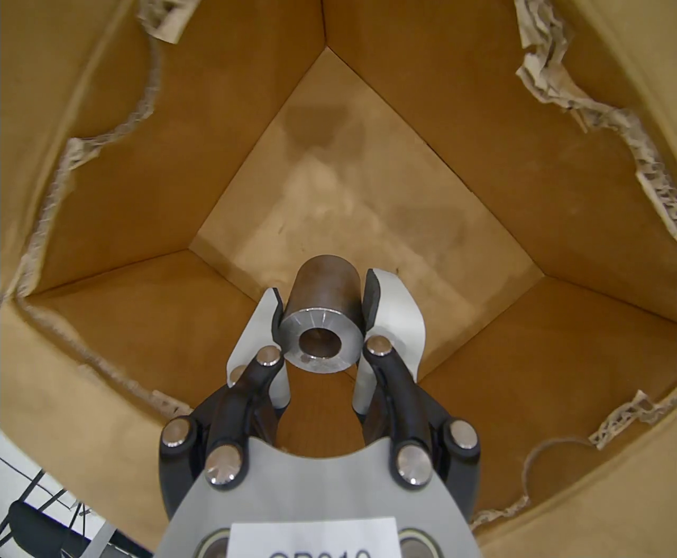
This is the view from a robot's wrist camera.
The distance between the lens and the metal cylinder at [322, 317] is 100 millimeters.
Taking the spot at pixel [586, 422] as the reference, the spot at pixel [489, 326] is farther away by 121 millimeters.
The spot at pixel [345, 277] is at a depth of 120 millimeters.
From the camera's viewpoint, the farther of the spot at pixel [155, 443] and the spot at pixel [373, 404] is the spot at pixel [155, 443].
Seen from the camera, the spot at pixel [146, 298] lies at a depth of 185 millimeters.
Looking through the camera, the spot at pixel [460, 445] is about 69 millimeters away.
